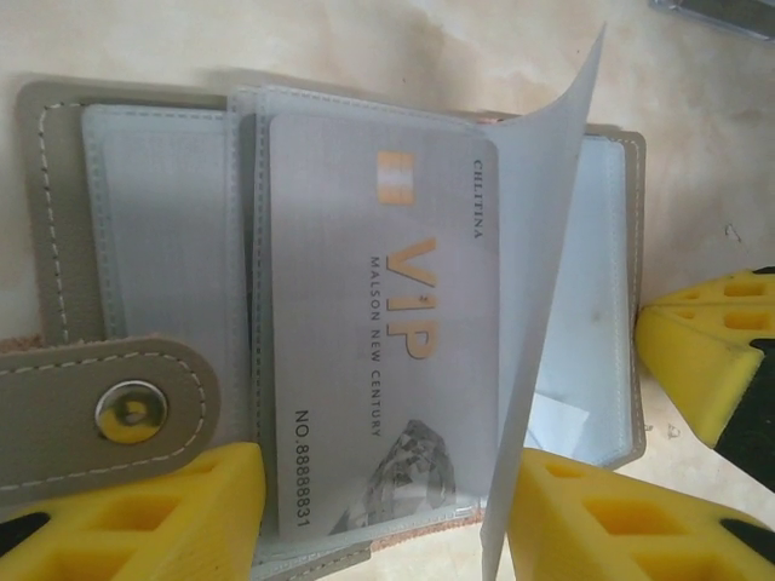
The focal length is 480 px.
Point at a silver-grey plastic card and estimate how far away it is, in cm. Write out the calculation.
Location: (385, 206)
Edge pixels: (382, 124), (390, 522)
Size in the image = sqrt((390 - 382)^2 + (522 - 124)^2) = 398 px
Real size: about 8.3 cm
Distance from the camera = focal length * real size / size in the image = 480 * 8.3 / 398 = 10.0 cm
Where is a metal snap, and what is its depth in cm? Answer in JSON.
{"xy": [130, 414], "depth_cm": 7.2}
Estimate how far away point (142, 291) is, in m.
0.084
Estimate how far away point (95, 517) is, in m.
0.065
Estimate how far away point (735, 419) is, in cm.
12.5
